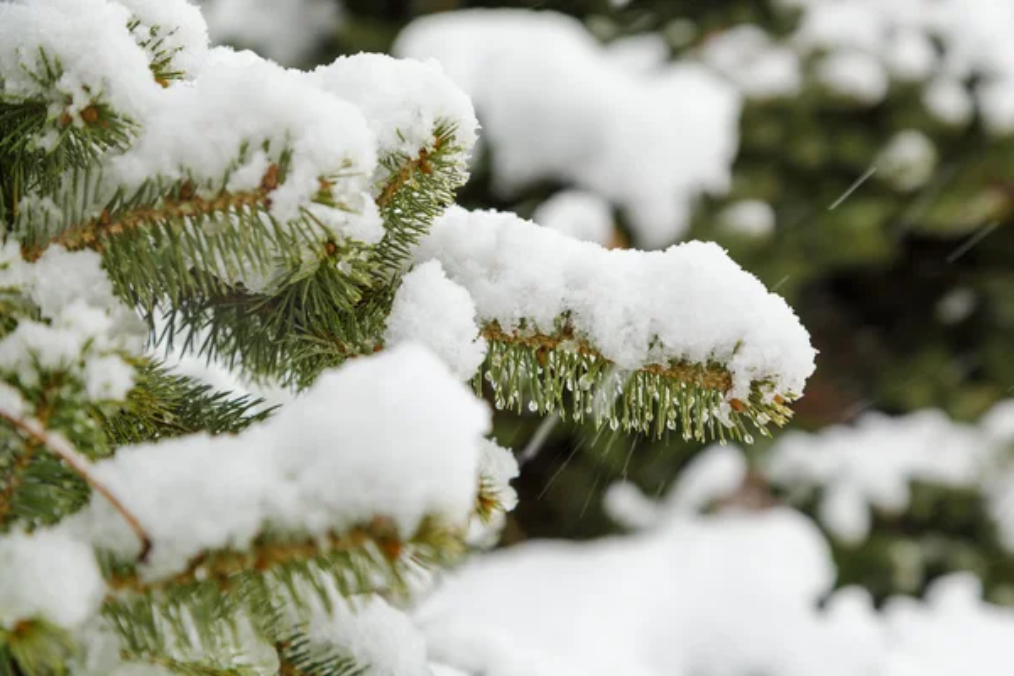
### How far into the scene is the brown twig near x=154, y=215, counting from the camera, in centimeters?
Its depth is about 42.1 centimeters.

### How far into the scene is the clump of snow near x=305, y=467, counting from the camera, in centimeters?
Its depth is about 35.3 centimeters.

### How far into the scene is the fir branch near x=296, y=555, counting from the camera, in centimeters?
Its depth is about 35.2 centimeters.

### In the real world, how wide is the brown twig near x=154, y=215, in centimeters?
It measures about 0.5 centimeters.

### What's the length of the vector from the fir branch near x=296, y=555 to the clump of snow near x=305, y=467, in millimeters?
It's about 26 millimeters.

